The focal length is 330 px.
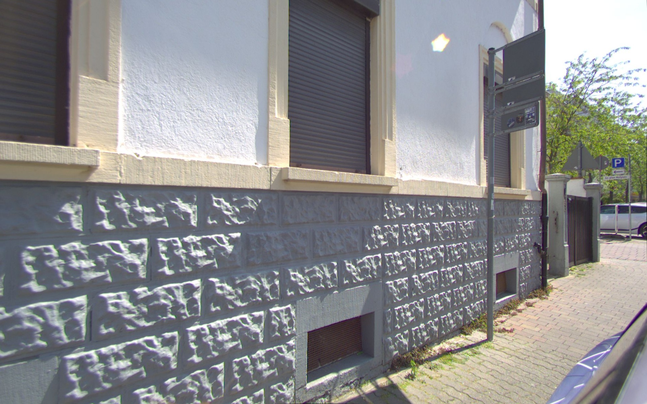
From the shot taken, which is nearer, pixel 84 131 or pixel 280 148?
pixel 84 131

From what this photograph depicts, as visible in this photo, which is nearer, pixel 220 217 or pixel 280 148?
pixel 220 217

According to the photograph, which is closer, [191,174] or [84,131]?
[84,131]

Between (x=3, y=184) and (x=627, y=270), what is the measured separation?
31.8 ft

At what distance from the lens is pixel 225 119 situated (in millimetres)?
2002

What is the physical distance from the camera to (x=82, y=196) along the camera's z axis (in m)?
1.50

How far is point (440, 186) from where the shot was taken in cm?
344

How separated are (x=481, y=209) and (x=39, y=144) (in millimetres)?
4077

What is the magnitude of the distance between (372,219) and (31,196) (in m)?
2.15

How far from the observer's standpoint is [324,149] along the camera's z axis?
260cm

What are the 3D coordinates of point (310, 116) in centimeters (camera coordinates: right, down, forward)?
(-6, -59, 252)

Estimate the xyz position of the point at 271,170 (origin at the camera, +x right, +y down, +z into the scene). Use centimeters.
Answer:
(-31, -17, 213)

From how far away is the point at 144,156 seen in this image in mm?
1670

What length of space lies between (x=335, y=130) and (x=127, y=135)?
4.96 feet

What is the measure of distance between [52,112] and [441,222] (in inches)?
126

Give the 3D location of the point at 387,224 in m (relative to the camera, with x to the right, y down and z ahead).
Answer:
(0.59, 0.22, 2.86)

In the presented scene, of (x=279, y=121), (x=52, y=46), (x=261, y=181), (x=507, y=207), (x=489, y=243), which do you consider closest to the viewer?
(x=52, y=46)

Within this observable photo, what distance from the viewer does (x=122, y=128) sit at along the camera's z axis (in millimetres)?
1614

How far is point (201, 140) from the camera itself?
6.19 feet

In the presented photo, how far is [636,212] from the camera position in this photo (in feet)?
49.4

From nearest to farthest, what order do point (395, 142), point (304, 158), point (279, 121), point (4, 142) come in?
1. point (4, 142)
2. point (279, 121)
3. point (304, 158)
4. point (395, 142)

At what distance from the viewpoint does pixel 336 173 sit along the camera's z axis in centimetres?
243

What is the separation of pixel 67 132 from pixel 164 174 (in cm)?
44
